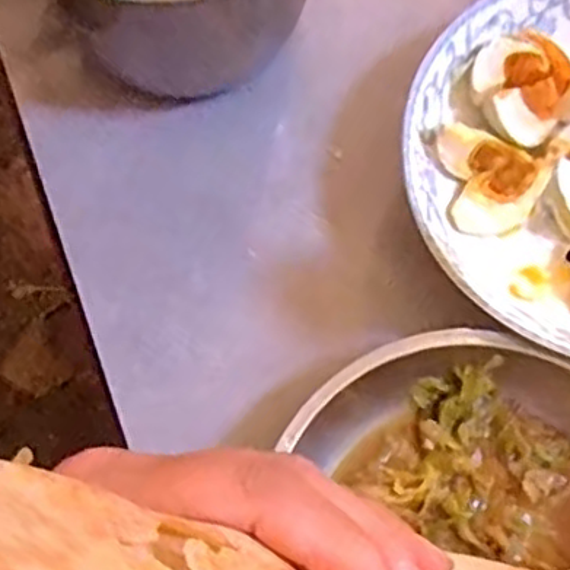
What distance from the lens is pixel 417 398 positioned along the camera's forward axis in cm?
40.8

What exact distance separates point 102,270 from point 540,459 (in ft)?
0.777

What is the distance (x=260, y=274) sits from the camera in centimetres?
44.2

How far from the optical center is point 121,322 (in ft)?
1.425

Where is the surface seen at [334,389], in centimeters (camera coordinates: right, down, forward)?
(2.2, 4.7, 37.9)

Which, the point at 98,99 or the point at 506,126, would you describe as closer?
the point at 506,126

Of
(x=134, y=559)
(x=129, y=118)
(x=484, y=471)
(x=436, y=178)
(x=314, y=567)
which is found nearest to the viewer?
(x=134, y=559)

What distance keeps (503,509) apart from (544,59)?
0.230 m

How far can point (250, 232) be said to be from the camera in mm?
453

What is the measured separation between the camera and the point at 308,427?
0.378m

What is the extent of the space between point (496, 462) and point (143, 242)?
208mm

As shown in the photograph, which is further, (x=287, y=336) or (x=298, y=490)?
(x=287, y=336)

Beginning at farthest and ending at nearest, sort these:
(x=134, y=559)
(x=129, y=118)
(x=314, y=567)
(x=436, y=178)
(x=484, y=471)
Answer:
(x=129, y=118), (x=436, y=178), (x=484, y=471), (x=314, y=567), (x=134, y=559)

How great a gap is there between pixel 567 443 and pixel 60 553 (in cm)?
32.2

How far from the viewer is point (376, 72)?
1.554 ft

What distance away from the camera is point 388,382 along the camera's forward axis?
39.4 centimetres

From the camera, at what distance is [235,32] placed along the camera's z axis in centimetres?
44.3

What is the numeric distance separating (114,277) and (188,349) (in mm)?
56

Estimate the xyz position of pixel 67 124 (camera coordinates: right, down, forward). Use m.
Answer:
(-0.120, -0.088, 0.484)

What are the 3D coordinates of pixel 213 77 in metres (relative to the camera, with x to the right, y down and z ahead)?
(-0.037, -0.107, 0.457)

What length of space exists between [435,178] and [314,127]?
8.3 centimetres

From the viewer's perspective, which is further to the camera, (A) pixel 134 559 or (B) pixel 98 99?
(B) pixel 98 99

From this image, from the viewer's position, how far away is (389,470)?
0.394 meters
